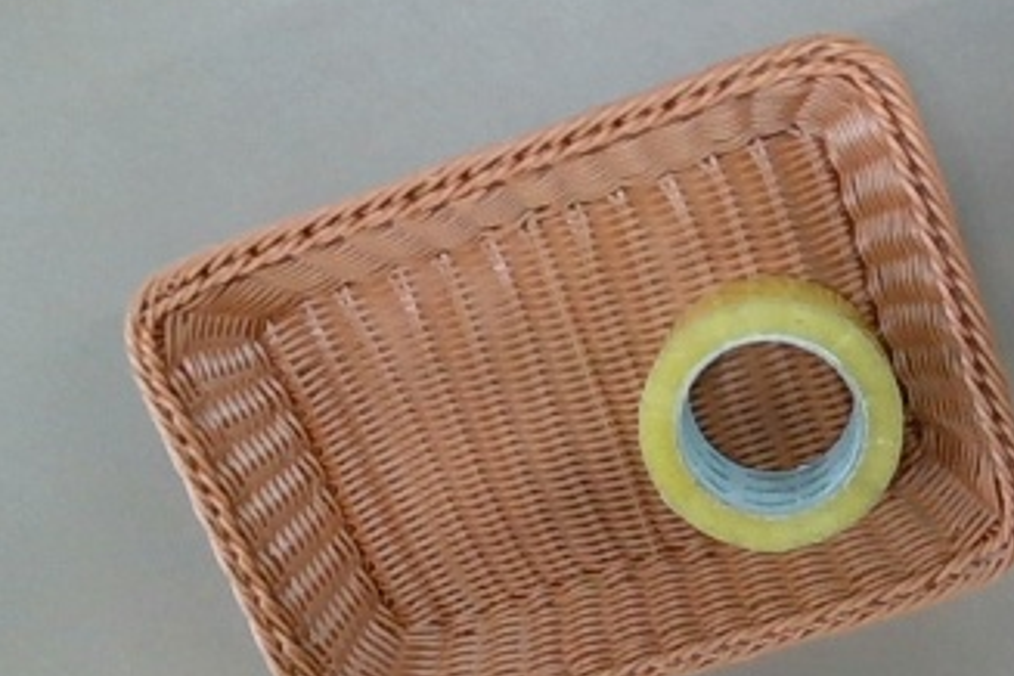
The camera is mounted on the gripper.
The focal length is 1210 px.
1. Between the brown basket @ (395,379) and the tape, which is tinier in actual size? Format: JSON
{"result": "tape"}
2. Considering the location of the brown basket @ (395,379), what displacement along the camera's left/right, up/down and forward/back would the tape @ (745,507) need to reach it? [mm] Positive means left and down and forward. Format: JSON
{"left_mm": 163, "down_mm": -53, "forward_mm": 44}
